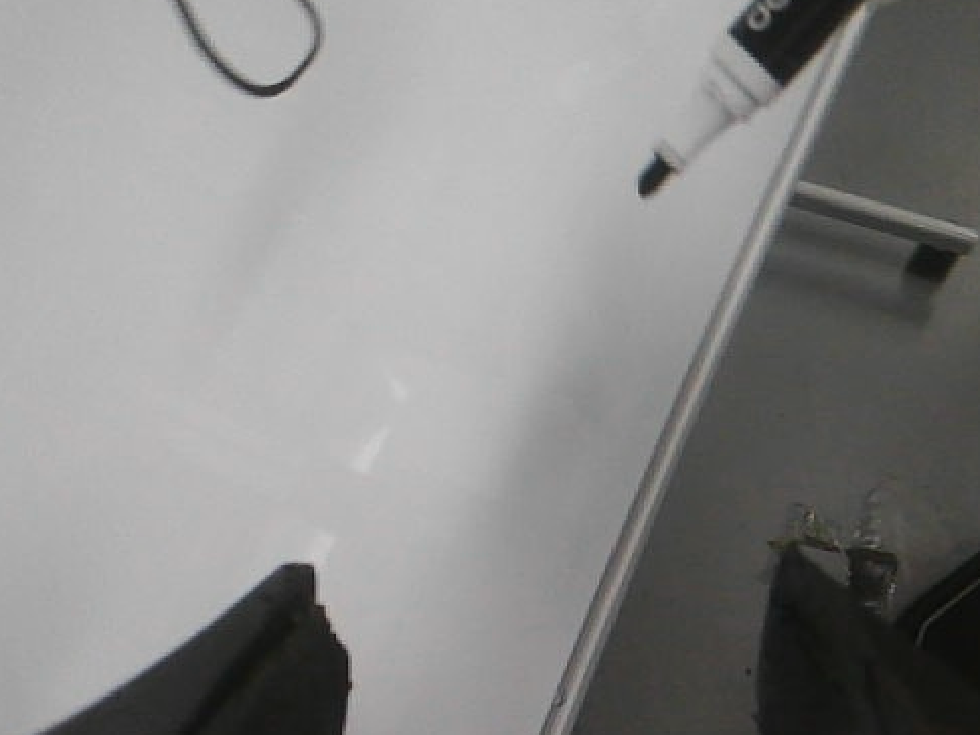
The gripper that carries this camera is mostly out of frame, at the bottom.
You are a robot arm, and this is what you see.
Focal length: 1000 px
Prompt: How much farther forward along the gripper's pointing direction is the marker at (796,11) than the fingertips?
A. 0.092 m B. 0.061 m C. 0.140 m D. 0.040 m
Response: A. 0.092 m

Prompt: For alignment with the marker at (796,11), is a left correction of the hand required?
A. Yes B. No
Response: B. No

